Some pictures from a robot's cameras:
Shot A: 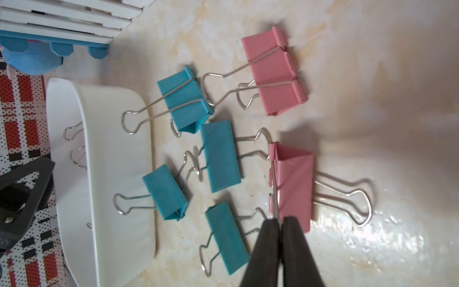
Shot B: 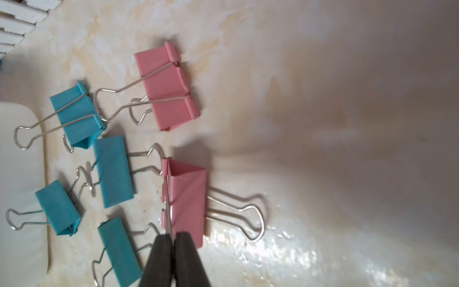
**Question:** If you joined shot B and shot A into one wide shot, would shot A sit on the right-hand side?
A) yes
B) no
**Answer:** B

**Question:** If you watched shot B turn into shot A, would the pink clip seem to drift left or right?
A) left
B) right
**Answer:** B

